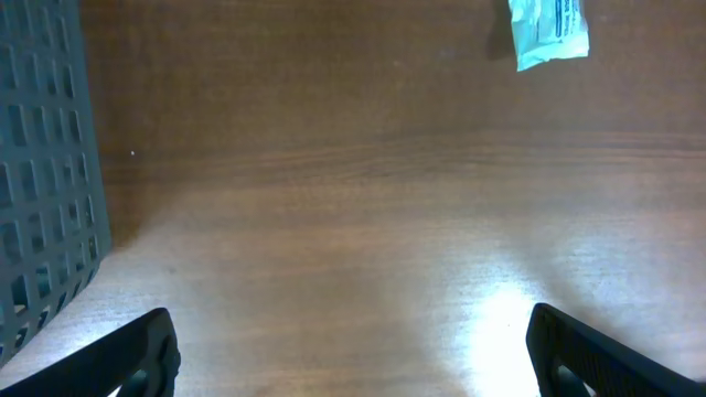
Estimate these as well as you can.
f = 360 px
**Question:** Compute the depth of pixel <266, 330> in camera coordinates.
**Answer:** 0.405 metres.

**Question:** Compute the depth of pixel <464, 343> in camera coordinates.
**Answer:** 0.429 metres.

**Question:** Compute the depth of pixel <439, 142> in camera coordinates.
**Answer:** 0.385 metres.

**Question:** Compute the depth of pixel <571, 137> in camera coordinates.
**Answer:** 0.397 metres.

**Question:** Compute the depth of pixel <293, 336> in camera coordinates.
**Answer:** 0.409 metres.

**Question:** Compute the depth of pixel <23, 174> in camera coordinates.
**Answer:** 0.245 metres.

